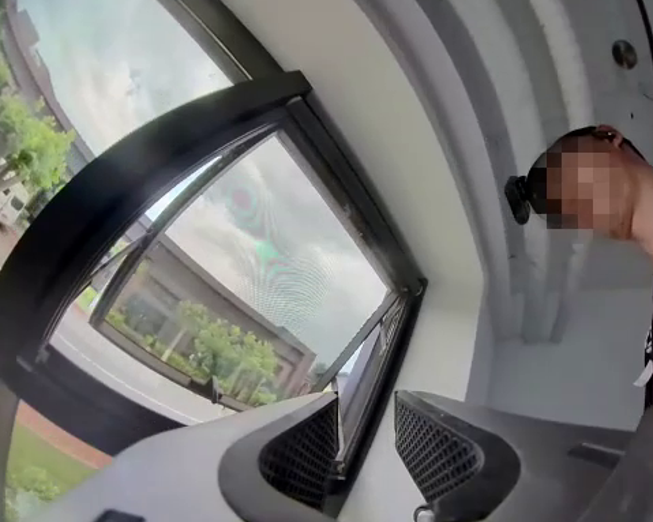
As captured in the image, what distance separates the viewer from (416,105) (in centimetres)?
44.0

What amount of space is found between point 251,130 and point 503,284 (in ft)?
4.241

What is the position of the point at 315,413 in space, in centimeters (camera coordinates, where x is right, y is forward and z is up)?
(-0.7, 8.0, -6.9)

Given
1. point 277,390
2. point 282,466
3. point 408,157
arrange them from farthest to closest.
1. point 277,390
2. point 408,157
3. point 282,466

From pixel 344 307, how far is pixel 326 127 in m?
0.652

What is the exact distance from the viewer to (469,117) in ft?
1.770

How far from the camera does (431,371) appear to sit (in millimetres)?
572

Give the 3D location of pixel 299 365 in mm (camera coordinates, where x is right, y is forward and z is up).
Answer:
(-117, 743, -404)

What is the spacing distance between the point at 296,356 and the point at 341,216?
54.2cm

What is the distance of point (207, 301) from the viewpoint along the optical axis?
58.9 centimetres

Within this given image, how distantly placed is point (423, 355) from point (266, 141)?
884mm

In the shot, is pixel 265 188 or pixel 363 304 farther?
pixel 363 304

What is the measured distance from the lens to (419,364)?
62.1cm

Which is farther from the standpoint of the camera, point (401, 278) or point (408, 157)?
point (401, 278)

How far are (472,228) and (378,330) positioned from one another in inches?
21.63

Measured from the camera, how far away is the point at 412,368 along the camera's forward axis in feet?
2.060

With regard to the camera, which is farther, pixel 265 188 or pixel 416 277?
pixel 416 277

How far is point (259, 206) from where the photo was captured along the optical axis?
2.082 ft

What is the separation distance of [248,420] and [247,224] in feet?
2.019

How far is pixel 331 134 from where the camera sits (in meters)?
0.626

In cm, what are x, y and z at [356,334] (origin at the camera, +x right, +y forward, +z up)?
(12.7, 86.0, -32.4)

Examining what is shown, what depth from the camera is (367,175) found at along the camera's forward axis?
672mm

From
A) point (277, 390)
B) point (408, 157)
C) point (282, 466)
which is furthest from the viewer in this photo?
point (277, 390)
